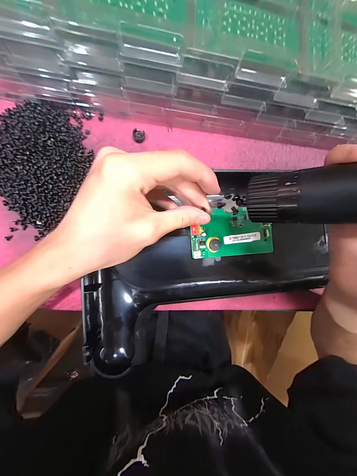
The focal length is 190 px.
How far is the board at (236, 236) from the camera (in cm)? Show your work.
Opposite edges: (190, 234), (271, 228)
True span ≈ 10.2 cm
Span in pixels = √((271 − 190)² + (234 − 228)²) = 81 px
Depth = focal length × true span ÷ span in pixels = 190 × 10.2 ÷ 81 = 23.9 cm
